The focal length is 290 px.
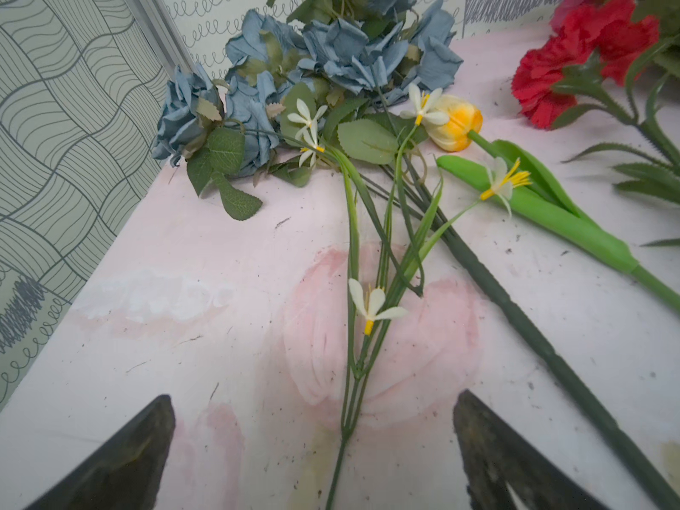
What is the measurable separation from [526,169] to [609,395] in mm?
121

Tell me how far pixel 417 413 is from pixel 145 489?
108mm

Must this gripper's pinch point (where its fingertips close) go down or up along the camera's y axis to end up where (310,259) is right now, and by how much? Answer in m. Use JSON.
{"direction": "up", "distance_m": 0.045}

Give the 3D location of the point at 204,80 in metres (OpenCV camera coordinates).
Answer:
(-0.109, -0.132, 0.218)

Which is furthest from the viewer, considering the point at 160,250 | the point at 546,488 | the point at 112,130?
the point at 112,130

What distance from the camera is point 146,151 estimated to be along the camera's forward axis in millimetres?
362

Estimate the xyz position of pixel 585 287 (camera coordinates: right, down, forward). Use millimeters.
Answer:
(122, 15, 156)

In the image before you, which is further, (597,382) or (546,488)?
(597,382)

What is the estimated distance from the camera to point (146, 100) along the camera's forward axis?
36.5cm

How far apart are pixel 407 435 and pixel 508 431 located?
63 mm

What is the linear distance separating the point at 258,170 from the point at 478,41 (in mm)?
282

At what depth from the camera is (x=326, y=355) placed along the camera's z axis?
0.16 meters

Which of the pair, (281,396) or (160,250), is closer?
(281,396)

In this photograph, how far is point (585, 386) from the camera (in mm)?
127

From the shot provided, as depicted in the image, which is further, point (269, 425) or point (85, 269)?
point (85, 269)

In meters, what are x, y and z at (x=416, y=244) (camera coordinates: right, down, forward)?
(0.043, -0.006, 0.169)

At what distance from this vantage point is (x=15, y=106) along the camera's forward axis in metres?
0.23

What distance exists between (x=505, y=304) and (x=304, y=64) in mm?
245

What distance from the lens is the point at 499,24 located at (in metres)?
0.36

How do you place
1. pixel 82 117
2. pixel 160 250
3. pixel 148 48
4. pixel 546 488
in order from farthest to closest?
pixel 148 48 → pixel 82 117 → pixel 160 250 → pixel 546 488

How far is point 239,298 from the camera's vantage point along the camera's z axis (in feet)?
0.63

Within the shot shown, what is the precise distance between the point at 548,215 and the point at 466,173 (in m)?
0.05

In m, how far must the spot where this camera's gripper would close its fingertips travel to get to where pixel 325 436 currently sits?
0.05

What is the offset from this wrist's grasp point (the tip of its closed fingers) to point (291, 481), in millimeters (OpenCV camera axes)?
(-13, 47, 33)

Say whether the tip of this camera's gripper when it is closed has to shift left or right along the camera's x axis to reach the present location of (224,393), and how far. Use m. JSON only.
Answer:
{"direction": "left", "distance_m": 0.056}

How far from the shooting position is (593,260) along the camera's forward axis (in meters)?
0.16

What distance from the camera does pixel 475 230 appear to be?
0.19 metres
